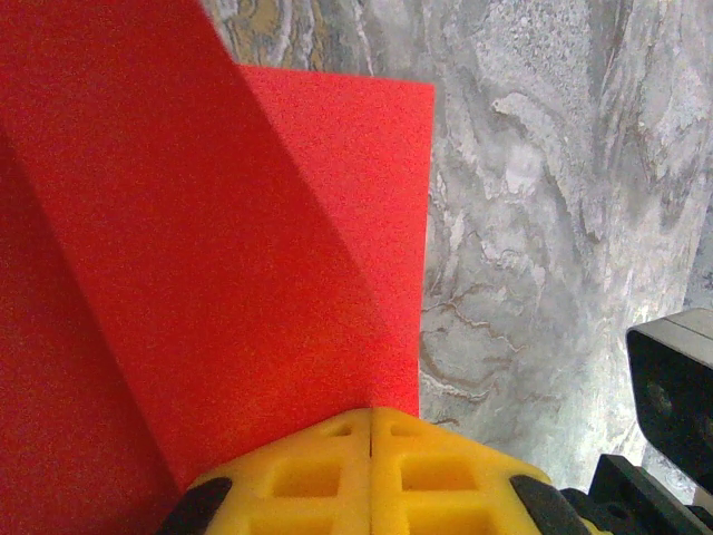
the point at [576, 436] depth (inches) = 10
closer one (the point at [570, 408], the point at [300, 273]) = point at [300, 273]
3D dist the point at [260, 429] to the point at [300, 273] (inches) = 1
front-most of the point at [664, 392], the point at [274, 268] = point at [274, 268]
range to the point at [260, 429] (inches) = 3
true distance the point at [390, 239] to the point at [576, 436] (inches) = 9
